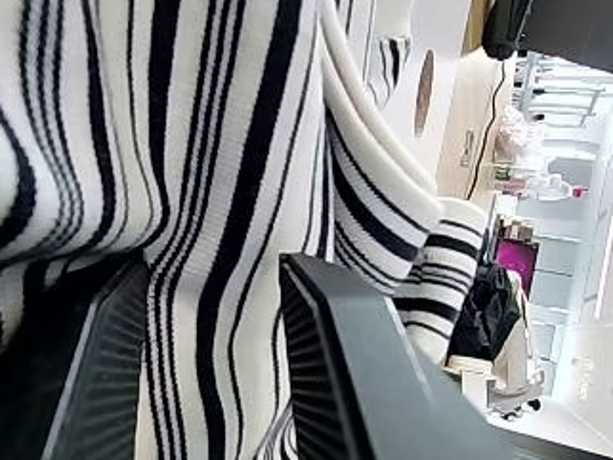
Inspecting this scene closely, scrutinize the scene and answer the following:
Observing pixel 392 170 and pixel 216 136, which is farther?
pixel 392 170

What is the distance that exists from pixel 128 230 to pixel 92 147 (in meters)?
0.016

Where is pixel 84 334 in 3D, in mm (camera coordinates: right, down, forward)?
(-27, 13, 69)

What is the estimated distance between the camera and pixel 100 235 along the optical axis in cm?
7.8

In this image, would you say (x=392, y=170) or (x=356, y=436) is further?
(x=392, y=170)

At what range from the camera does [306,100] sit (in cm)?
10.3

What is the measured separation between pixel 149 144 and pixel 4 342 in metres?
0.038

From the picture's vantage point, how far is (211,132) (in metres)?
0.097

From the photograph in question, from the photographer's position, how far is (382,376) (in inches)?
2.57

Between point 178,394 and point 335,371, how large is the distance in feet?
0.183

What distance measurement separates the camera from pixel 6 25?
0.200 ft

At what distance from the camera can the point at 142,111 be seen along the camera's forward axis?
8.7cm

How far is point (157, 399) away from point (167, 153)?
49 millimetres

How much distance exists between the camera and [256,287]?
0.111m

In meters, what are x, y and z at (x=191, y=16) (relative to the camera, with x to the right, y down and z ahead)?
(-0.018, -0.033, 0.088)

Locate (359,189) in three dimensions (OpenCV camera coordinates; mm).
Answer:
(12, -10, 142)

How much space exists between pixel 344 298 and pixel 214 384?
5.1cm

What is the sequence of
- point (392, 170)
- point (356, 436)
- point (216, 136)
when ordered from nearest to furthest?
point (356, 436), point (216, 136), point (392, 170)

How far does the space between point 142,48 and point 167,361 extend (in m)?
0.057

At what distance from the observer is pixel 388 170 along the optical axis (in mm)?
141

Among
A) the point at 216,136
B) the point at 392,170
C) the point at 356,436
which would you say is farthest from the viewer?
the point at 392,170

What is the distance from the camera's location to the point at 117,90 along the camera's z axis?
82mm
